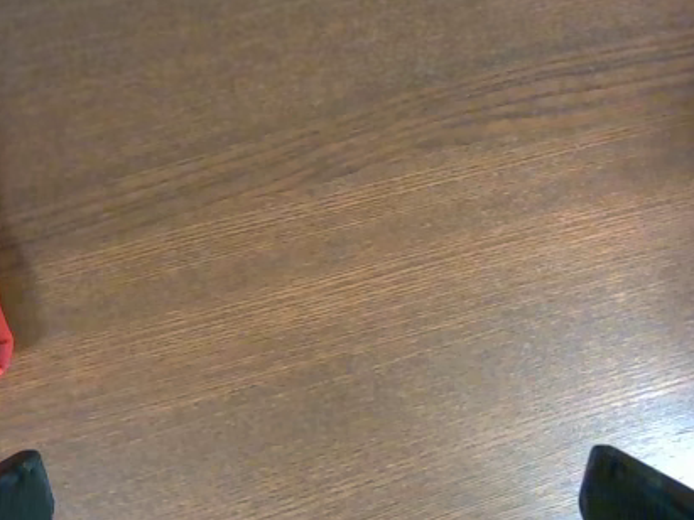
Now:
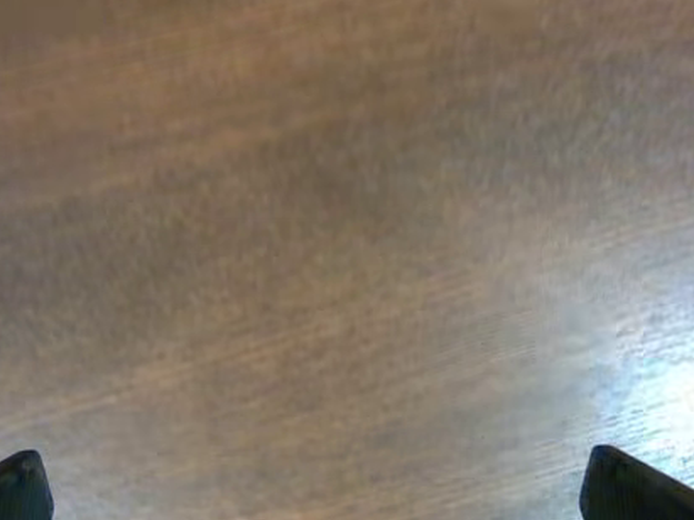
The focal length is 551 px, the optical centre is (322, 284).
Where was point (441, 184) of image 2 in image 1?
[415, 395]
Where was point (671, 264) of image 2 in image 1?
[573, 444]
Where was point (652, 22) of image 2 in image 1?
[547, 285]
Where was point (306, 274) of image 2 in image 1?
[328, 456]
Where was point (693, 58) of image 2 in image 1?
[576, 306]
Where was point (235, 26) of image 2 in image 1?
[282, 297]
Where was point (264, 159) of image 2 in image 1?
[300, 381]
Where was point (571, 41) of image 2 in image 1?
[495, 299]
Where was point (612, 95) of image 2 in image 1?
[524, 332]
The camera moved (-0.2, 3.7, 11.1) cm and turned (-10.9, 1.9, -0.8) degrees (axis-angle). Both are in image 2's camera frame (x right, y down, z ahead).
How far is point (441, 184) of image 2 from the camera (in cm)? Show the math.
Match in image 1: (415, 395)
Lens distortion: small
Without the rotation = (415, 395) rotated by (10.9, -1.9, 0.8) degrees = (394, 290)
Parallax in y = 290 - 184 = 106 px
Pixels from centre = 290 - 284 = 6 px
Depth = (focal length * move down - pixels from centre * move ahead) / parallax = (551 * 3.7 - 6 * 11.1) / 106 = (2038.7 - 66.6) / 106 = 1972.1 / 106 = 18.6 cm
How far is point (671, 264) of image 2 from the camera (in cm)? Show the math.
Match in image 1: (573, 444)
Lens distortion: small
Without the rotation = (573, 444) rotated by (10.9, -1.9, 0.8) degrees = (541, 337)
Parallax in x = 541 - 671 = -130 px
Pixels from centre = 541 - 322 = 219 px
Depth = (focal length * move right - pixels from centre * move ahead) / parallax = (551 * (-0.2) - 219 * 11.1) / (-130) = (-110.2 - 2430.9) / (-130) = -2541.1 / (-130) = 19.5 cm
